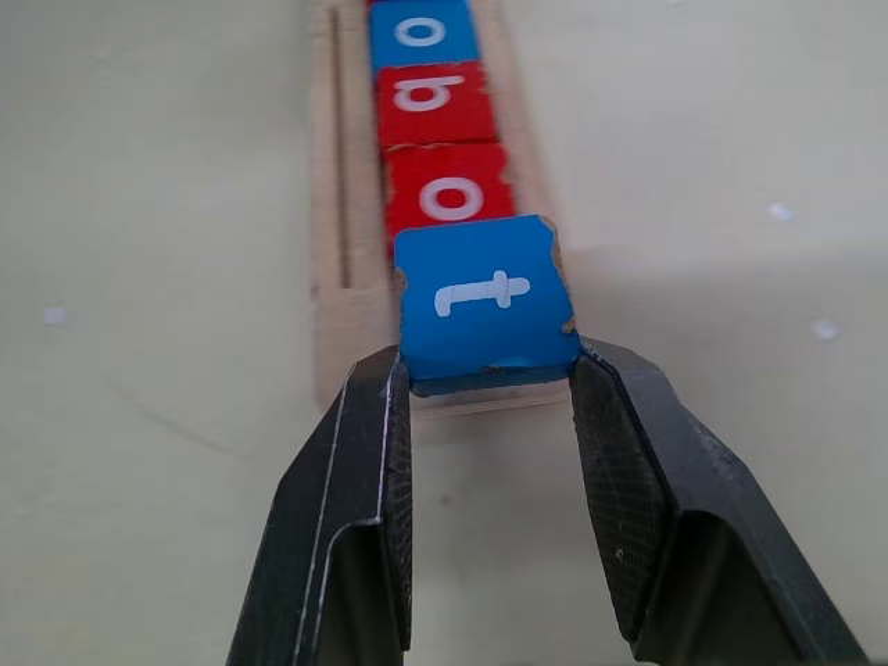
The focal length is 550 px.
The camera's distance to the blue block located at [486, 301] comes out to 97 millimeters.
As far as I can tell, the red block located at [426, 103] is 147 millimeters from the camera.
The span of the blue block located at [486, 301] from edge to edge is 29 millimeters.
